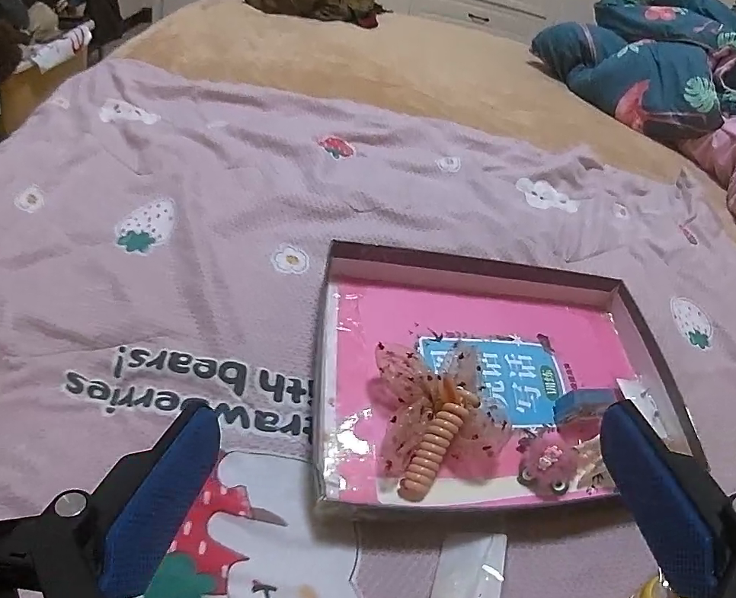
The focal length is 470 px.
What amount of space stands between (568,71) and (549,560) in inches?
53.66

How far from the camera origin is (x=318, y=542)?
25.3 centimetres

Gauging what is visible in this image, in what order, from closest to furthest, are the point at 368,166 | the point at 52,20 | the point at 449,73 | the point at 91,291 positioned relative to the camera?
the point at 91,291
the point at 368,166
the point at 449,73
the point at 52,20

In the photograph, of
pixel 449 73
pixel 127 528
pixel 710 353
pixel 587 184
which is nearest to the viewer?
pixel 127 528

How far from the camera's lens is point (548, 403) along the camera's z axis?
1.168ft

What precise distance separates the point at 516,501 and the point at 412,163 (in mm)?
425

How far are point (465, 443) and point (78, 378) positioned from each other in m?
0.276

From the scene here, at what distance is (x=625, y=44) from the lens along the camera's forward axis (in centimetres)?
104.8

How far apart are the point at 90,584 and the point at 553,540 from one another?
0.985ft

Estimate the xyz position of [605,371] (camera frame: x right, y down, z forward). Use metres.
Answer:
(0.218, 0.069, 0.392)

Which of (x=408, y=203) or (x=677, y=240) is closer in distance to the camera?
(x=408, y=203)

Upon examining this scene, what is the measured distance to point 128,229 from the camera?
393 mm

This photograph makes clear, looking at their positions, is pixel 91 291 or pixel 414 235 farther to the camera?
pixel 414 235

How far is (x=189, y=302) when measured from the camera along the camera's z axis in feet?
1.152

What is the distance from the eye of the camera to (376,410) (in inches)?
12.88

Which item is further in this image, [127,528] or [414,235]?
[414,235]

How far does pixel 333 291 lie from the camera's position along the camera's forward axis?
40.2 centimetres

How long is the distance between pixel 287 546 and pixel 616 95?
125.8cm

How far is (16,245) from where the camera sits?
1.122ft

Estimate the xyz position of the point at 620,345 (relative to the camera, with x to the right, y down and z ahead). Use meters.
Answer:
(0.251, 0.049, 0.420)

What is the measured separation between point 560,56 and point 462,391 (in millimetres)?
1287

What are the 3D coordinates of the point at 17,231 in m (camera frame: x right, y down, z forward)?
(-0.337, -0.059, 0.353)

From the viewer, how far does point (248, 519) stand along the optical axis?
0.836ft
